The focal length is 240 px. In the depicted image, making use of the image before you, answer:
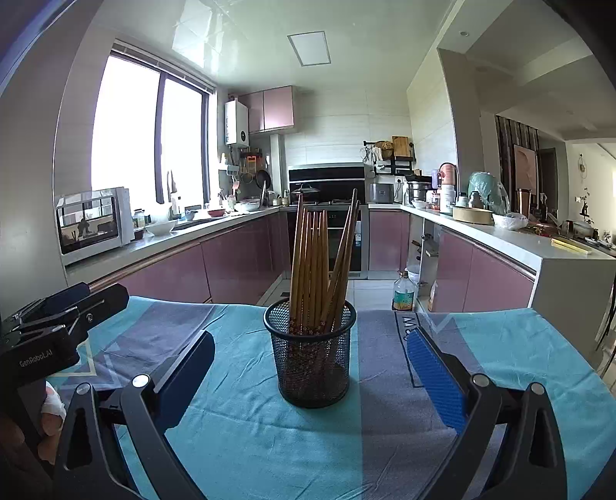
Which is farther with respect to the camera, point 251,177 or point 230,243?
point 251,177

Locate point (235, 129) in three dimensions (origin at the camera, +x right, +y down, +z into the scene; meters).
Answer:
(-0.798, -1.474, 2.144)

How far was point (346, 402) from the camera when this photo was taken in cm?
22.0

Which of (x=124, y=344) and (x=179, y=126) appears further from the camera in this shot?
(x=179, y=126)

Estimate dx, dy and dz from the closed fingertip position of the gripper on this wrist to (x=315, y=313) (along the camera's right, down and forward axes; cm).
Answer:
(0.5, 1.4, 12.0)

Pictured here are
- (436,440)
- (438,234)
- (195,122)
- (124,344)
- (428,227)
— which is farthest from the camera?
(195,122)

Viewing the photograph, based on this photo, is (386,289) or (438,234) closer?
(438,234)

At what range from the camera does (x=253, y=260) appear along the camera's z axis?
5.975 ft

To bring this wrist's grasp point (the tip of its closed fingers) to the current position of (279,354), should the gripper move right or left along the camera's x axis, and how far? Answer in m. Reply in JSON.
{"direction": "left", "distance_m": 0.030}

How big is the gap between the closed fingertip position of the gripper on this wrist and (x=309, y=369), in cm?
9.3

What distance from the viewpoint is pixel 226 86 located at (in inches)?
77.56

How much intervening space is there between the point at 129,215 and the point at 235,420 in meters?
0.997

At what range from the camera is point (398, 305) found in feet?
5.604

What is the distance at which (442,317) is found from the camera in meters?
0.347

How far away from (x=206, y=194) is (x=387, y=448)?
2.537m

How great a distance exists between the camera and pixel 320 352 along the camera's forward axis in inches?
7.69

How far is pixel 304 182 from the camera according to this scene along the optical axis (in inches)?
104.00

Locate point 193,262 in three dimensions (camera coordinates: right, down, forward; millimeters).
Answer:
(-555, -16, 1035)

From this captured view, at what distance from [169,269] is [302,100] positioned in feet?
8.814

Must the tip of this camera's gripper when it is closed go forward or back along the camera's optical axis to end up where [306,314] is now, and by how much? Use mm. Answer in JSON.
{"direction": "forward", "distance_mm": 118}

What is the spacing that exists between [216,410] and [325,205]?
2.221 m

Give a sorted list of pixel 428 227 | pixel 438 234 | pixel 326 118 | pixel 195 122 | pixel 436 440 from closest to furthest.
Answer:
pixel 436 440 < pixel 438 234 < pixel 428 227 < pixel 195 122 < pixel 326 118

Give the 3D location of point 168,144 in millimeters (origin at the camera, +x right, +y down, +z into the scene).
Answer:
(-1206, -1044, 1558)

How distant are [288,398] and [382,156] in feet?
9.217

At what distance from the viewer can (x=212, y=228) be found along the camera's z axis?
119.7 cm

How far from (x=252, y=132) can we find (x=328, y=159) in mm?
979

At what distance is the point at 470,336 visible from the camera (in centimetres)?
29.1
